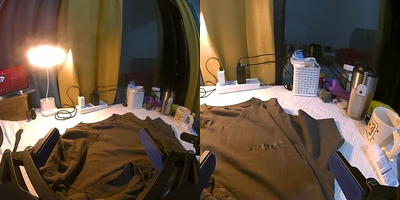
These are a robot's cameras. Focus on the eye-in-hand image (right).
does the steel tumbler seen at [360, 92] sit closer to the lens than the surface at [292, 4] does Yes
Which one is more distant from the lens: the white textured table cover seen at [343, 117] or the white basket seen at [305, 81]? The white basket
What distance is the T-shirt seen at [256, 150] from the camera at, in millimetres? 261 millimetres
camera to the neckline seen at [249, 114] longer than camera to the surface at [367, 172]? Yes
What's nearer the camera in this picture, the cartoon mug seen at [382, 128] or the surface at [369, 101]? The cartoon mug seen at [382, 128]
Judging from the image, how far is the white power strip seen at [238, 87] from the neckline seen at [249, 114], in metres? 0.204 metres
